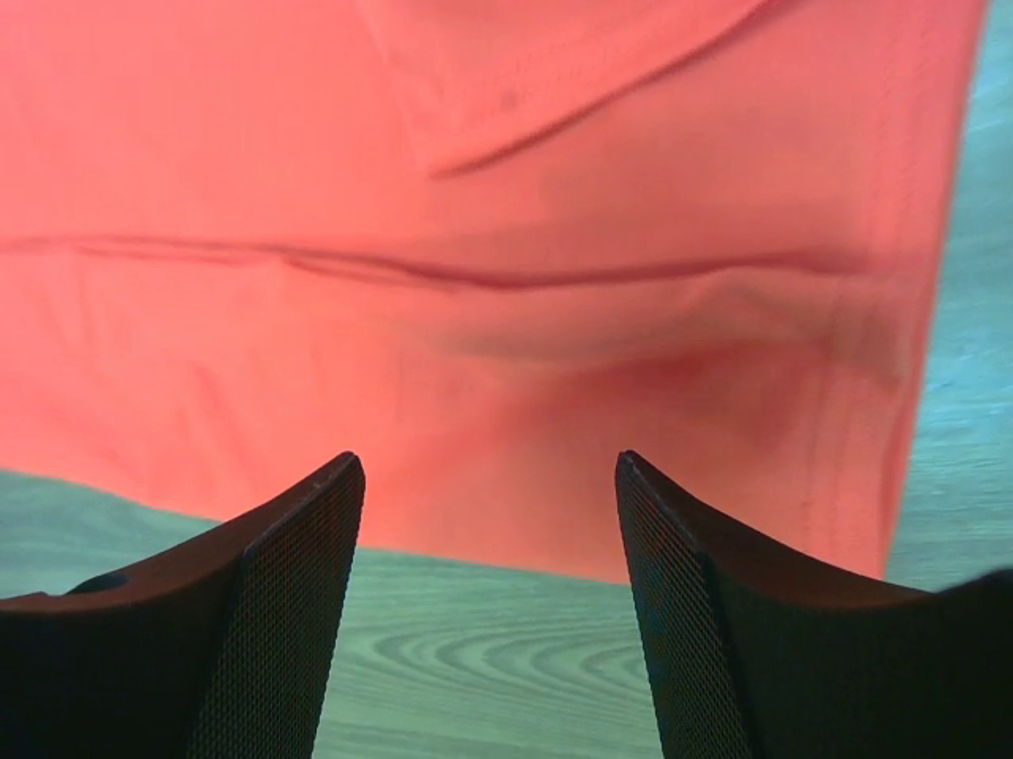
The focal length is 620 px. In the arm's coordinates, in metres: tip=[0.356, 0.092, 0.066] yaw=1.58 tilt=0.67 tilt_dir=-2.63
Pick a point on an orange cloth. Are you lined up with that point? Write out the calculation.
Orange cloth: at (486, 245)
Where the gripper would land if lowered vertically: (549, 399)
Error right in the image ≈ -0.020 m
Error up in the image ≈ 0.047 m
Image right, in the arm's axes = (cos(yaw), sin(yaw)) = (cos(1.58), sin(1.58)) = (-0.009, 1.000)
Image up, in the arm's axes = (-sin(yaw), cos(yaw)) = (-1.000, -0.009)
Move = error right × image right + error up × image up = -0.020 × (-0.009, 1.000) + 0.047 × (-1.000, -0.009) = (-0.047, -0.020) m
New position = tip + move = (0.356, 0.092) + (-0.047, -0.020) = (0.309, 0.072) m
Length of the move = √((-0.047)² + (-0.020)²) = 0.051 m
Lined up (within 0.02 m)? 0.051 ≥ 0.02, so no
